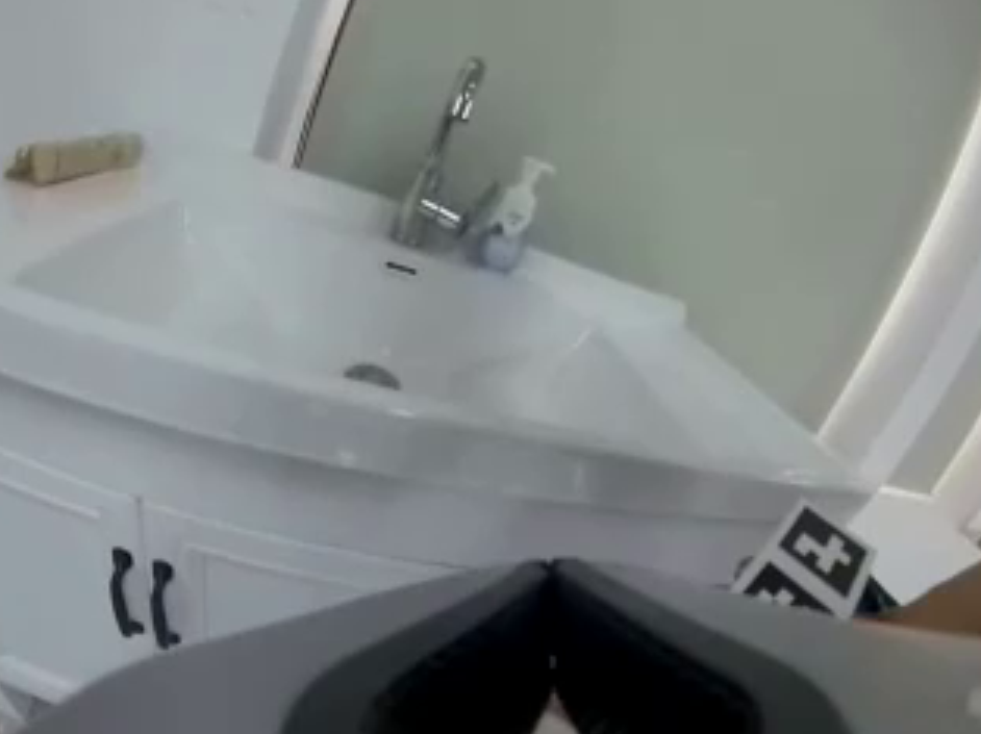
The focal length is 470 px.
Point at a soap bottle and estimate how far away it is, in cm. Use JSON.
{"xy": [504, 223], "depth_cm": 65.7}
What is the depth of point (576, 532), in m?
0.365
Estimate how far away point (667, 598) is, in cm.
8.8
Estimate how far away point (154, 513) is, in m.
0.282
